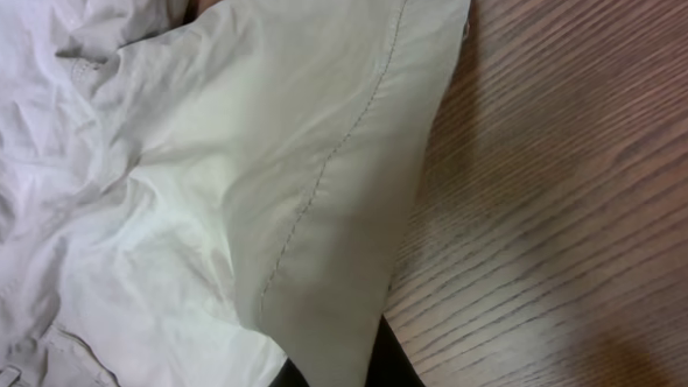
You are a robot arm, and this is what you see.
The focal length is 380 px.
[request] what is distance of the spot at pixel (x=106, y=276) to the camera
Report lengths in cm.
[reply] Depth: 32.0 cm.
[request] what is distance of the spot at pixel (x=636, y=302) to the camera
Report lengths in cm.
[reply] Depth: 22.7 cm.
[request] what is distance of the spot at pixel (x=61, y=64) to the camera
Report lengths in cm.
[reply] Depth: 27.9 cm.
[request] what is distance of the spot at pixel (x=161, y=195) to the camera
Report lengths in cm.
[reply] Depth: 29.1 cm.
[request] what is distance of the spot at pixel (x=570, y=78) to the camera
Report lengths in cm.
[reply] Depth: 21.2 cm.
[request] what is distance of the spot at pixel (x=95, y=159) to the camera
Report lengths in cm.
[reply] Depth: 29.9 cm.
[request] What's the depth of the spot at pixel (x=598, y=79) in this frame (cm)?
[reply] Depth: 20.8 cm.
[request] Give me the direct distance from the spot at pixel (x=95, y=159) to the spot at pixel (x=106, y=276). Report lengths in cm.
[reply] It's about 10.0 cm.
